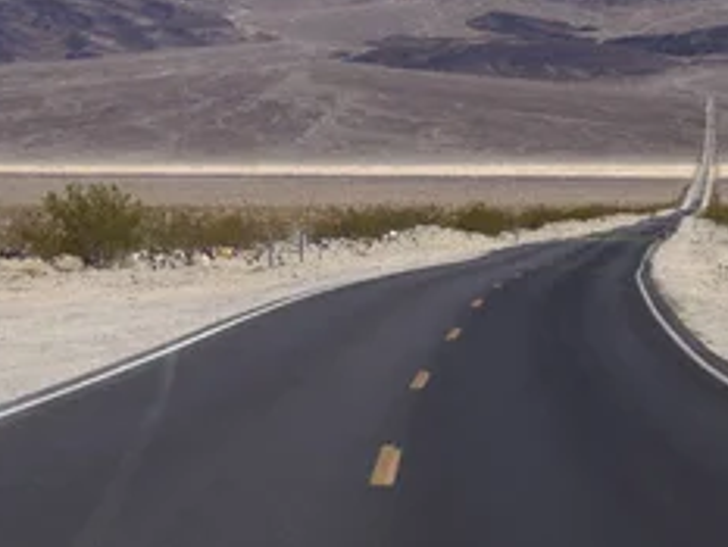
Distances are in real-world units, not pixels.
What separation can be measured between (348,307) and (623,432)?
56.7 ft

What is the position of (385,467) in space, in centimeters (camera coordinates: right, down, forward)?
(16, 135, 1426)

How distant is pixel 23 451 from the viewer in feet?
49.6

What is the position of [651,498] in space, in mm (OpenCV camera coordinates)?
(1795, 1405, 12679)

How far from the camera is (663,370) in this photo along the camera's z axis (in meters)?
22.4

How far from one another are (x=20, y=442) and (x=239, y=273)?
31.2 metres

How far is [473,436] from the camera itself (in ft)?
53.1

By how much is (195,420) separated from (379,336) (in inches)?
402

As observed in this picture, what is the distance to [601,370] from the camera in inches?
878

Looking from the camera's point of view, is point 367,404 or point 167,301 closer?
point 367,404

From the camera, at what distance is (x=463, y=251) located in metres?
61.5

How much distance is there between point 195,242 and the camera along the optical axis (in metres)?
57.6

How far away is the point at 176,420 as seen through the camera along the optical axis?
1727cm

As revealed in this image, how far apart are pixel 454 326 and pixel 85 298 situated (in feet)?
32.6

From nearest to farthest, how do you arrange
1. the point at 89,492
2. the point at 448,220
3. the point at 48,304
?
the point at 89,492 → the point at 48,304 → the point at 448,220

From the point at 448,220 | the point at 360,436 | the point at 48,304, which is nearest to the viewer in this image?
the point at 360,436

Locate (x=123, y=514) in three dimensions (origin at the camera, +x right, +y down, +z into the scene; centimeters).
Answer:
(-140, 141, 1212)

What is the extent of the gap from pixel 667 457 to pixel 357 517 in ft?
11.5

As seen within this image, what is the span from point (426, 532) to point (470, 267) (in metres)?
38.3

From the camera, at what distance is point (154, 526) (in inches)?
459

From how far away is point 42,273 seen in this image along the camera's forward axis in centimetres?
4413

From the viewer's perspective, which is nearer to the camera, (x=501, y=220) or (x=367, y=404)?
(x=367, y=404)

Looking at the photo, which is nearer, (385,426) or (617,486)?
(617,486)
